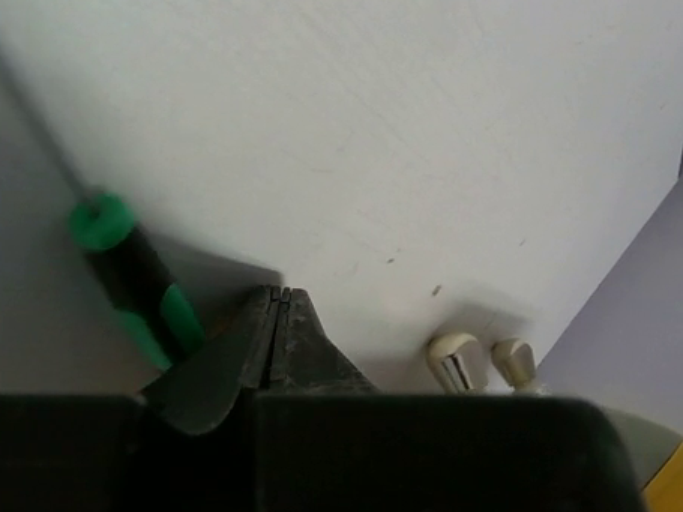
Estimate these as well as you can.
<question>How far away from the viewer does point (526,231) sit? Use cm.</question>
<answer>Approx. 28.5cm.</answer>
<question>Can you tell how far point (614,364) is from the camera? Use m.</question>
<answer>Approx. 0.614m.</answer>
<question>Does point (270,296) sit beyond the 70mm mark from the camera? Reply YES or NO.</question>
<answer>YES.</answer>
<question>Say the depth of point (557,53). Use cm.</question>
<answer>Approx. 19.1cm.</answer>
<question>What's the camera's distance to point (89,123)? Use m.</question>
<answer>Approx. 0.084m.</answer>
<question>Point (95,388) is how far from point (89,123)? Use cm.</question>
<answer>Approx. 6.1cm.</answer>
